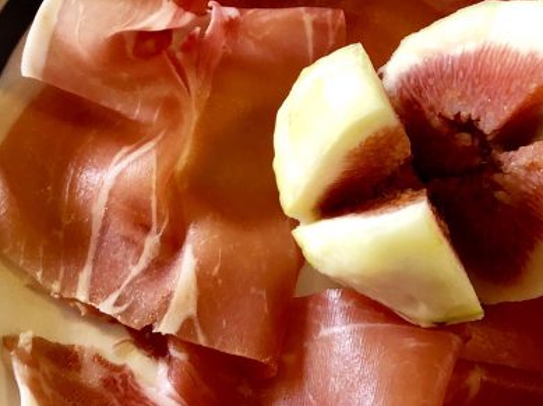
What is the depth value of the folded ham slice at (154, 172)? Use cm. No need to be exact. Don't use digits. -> thirty centimetres
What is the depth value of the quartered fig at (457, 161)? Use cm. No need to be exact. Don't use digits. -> thirty centimetres
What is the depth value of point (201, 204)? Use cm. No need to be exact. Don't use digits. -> thirty centimetres
